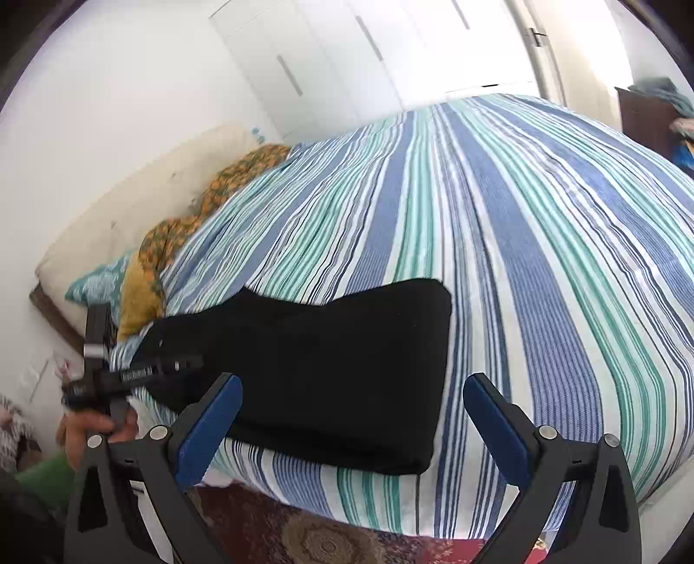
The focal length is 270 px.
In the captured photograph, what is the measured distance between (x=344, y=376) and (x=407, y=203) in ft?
1.102

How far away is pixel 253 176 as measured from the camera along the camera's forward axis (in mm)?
1178

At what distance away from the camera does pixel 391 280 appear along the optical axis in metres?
0.318

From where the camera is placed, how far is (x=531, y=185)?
32.0 cm

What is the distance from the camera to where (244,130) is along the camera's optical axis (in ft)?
5.073

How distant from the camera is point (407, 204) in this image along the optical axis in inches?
17.08

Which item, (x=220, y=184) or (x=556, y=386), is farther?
(x=220, y=184)

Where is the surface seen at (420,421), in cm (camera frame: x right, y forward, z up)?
(4.8, 16.2, -8.5)

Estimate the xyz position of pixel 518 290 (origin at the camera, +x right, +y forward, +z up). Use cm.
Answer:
(15.8, 21.4, 0.7)

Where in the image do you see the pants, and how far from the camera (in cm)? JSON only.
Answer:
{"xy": [330, 369], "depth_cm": 23.5}

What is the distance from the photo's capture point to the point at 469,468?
0.436 ft

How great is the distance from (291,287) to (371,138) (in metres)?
0.966

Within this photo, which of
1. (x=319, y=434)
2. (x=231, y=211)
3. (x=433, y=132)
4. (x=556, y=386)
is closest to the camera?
(x=556, y=386)

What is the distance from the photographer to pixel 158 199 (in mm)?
951

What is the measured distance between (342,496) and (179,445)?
163mm

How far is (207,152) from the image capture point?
123.1cm

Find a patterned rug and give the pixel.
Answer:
[312,538]

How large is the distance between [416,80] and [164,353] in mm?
2386

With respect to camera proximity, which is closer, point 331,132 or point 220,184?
point 220,184
